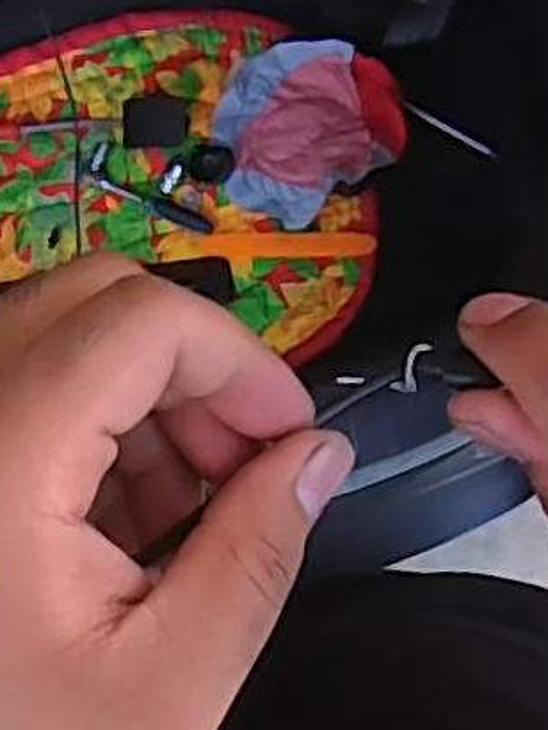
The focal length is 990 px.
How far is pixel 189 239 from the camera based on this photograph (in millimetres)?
890

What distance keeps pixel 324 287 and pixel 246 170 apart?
0.412 feet

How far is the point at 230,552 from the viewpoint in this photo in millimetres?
179

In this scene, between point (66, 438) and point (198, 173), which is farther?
point (198, 173)

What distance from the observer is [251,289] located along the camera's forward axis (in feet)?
2.846

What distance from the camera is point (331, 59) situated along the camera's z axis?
0.877m

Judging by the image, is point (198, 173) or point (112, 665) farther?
point (198, 173)

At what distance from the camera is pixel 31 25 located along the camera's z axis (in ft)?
3.018

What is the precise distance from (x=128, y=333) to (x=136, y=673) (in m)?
0.058

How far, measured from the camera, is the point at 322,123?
0.875 m

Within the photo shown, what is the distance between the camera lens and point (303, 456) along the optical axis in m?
0.193

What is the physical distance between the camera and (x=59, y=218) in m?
0.910

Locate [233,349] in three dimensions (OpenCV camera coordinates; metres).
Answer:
(-0.008, -0.003, 0.183)

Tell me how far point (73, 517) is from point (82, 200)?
0.773 metres

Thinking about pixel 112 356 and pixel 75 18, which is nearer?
pixel 112 356

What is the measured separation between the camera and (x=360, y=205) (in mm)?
877

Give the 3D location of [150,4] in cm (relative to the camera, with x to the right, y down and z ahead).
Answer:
(-11.3, -32.2, 92.1)

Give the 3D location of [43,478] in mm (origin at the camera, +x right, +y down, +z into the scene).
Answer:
(-37, 18, 155)

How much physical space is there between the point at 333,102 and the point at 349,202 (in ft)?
0.276

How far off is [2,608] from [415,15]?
0.806 metres

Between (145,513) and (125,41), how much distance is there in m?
0.792
